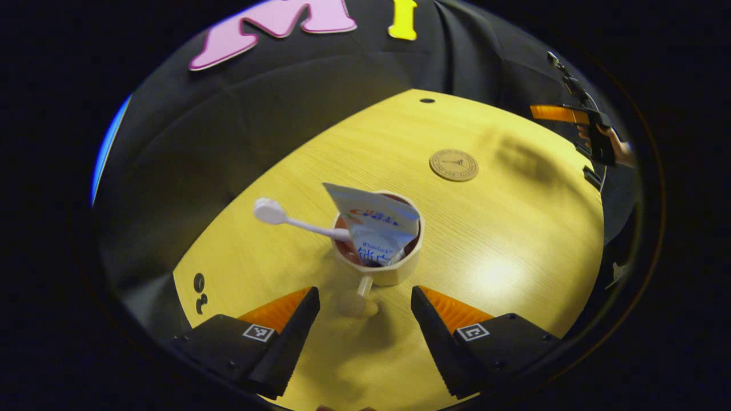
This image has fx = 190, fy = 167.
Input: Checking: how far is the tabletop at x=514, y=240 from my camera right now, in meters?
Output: The range from the camera to the tabletop at x=514, y=240 is 0.198 meters.
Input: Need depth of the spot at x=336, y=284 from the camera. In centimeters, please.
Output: From where the picture was taken, the spot at x=336, y=284 is about 21.4 centimeters away.
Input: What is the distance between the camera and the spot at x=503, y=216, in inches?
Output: The spot at x=503, y=216 has a depth from the camera of 8.8 inches.
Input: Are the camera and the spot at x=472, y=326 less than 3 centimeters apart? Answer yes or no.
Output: no
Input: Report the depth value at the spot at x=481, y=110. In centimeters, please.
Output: From the lens, the spot at x=481, y=110 is about 44.1 centimeters away.
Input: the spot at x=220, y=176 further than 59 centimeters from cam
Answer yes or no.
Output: no
